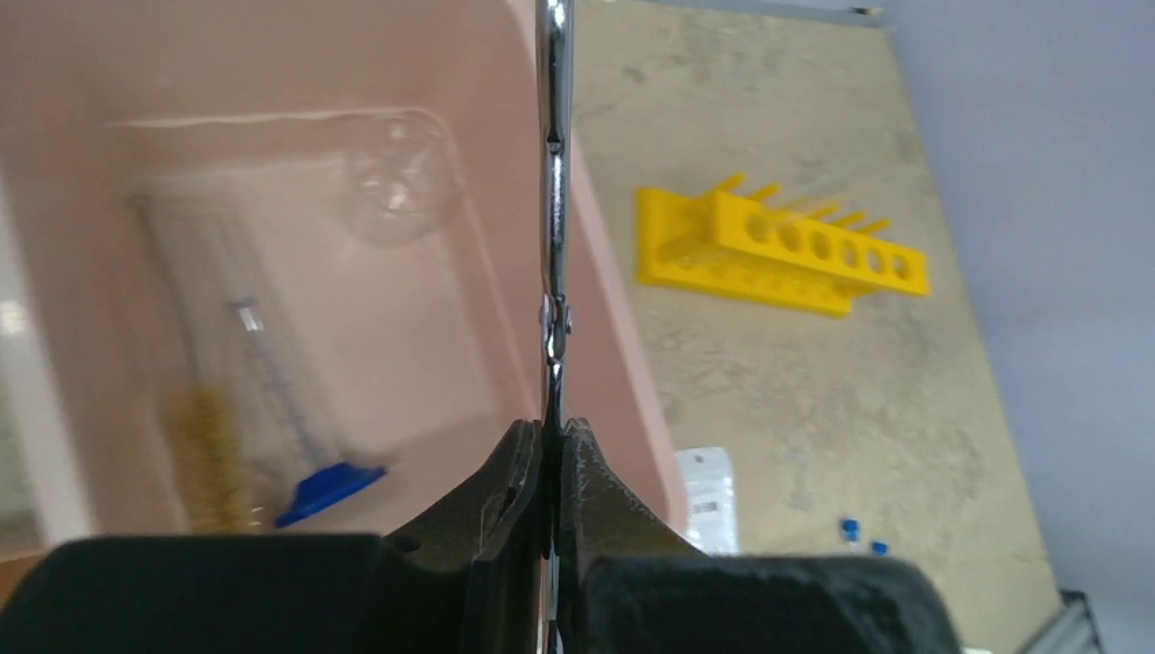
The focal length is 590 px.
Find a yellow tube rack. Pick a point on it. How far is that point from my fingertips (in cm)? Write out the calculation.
Where the fingertips would meet: at (555, 431), depth ≈ 14.8 cm
Yellow tube rack: at (736, 248), depth ≈ 38.5 cm
Forward = object depth − fingertip depth = 38.5 − 14.8 = 23.7 cm
Right of the fingertips ≈ 10.7 cm
Down from the fingertips ≈ -8.0 cm
Distance = √(forward² + right² + down²) = √(23.7² + 10.7² + (-8.0)²) = 27.2 cm
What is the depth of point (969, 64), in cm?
64.8
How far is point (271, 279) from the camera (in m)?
0.328
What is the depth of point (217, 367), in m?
0.301
